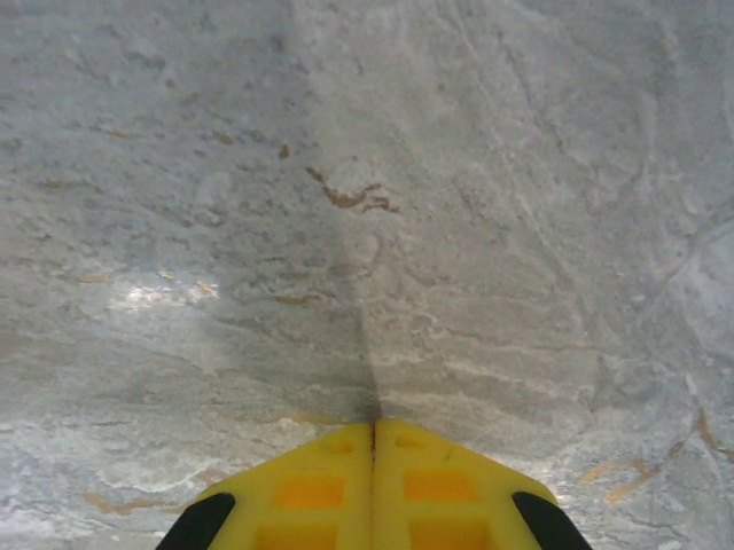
[request] What's the distance from my viewpoint to point (219, 140), in cm?
[reply] 6.9
[request] Estimate depth: the desk at (345, 172). [cm]
[reply] 7.2
[request] Camera-to-point (291, 117) range, in cm?
[reply] 6.9
[request] Report the point-to-point distance between the desk at (345, 172) and point (291, 117). [cm]
[reply] 1.2
[request] From where this photo was taken, how far away is point (77, 81), in cm?
[reply] 6.5
[request] How far is point (470, 502) from where the picture was taken, in cm?
[reply] 6.2
